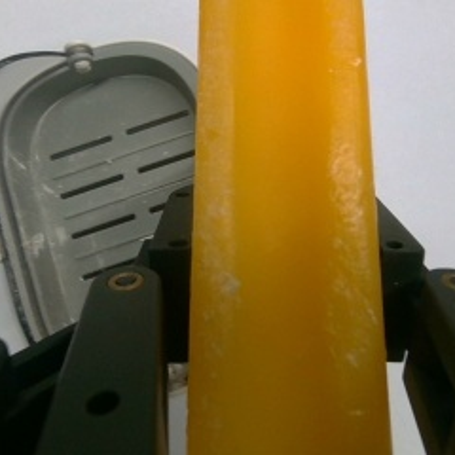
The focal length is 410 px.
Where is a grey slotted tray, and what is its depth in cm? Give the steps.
Location: (88, 165)
Edges: (5, 268), (166, 50)
Size in the image = √((166 - 5)² + (268 - 50)²) = 271 px
Actual size ≈ 9.6 cm
Distance from the camera = focal length × actual size / size in the image = 410 × 9.6 / 271 = 14.5 cm
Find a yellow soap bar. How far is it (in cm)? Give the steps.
Location: (289, 387)
Edges: (194, 227), (376, 227)
Size in the image = 376 - 194 = 182 px
Actual size ≈ 3.3 cm
Distance from the camera = focal length × actual size / size in the image = 410 × 3.3 / 182 = 7.4 cm
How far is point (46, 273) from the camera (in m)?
0.150
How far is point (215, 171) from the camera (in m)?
0.076
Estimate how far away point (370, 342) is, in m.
0.070
